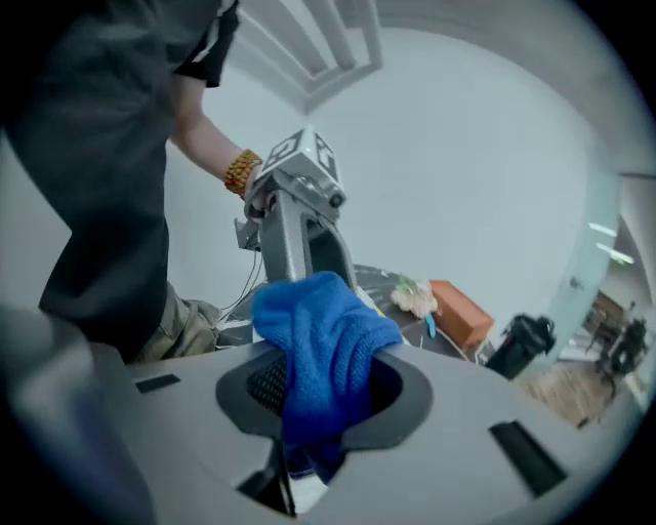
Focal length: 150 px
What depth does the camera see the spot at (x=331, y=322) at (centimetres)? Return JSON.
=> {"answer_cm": 7.9}
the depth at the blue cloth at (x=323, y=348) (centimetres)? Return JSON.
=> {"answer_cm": 7.1}
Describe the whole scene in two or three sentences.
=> A wide fisheye view shows a blue cloth draped over a dark opening in a pale grey device in the foreground. A person in dark clothing stands on the left, with a hand on a grey device that has a black-and-white marker on it. Behind are a plain pale wall, an orange-brown box and a black container, with a brown floor visible at the right.
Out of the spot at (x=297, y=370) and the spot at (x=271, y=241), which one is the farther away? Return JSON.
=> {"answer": "spot at (x=271, y=241)"}
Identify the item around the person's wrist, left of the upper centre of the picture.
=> It is a yellow-brown bracelet.
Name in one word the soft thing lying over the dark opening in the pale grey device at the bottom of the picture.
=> Cloth
